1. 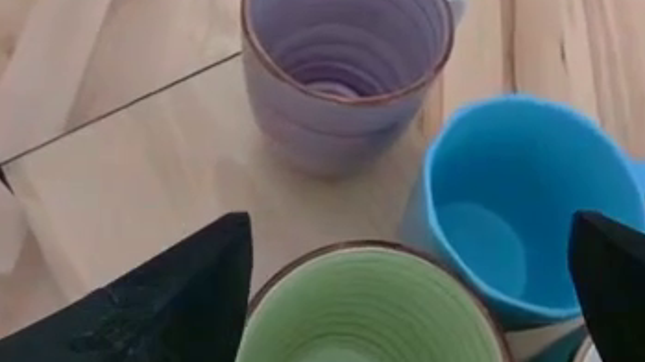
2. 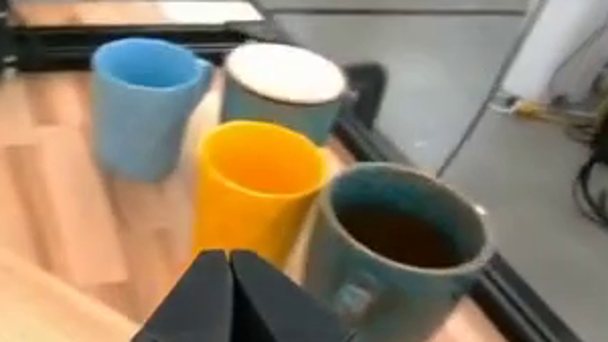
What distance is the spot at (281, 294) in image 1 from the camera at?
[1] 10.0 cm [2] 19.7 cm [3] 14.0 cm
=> [2] 19.7 cm
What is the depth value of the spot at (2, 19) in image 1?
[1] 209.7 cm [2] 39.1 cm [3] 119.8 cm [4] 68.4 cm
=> [2] 39.1 cm
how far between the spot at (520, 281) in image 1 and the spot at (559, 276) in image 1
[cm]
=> 2.8 cm
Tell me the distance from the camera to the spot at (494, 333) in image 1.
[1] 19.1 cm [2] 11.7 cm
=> [1] 19.1 cm
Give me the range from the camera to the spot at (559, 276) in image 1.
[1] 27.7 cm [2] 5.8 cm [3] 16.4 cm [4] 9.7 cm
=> [1] 27.7 cm
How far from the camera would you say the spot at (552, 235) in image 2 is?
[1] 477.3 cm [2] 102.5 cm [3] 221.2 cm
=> [3] 221.2 cm
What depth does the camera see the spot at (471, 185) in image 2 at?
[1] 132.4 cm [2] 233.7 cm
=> [2] 233.7 cm
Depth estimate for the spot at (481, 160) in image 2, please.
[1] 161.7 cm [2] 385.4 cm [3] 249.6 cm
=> [3] 249.6 cm
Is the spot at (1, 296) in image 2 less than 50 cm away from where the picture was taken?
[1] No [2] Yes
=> [2] Yes
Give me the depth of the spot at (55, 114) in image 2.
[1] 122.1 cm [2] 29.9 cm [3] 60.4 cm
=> [3] 60.4 cm
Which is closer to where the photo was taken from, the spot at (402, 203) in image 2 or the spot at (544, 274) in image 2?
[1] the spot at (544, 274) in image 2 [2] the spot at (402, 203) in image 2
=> [2] the spot at (402, 203) in image 2
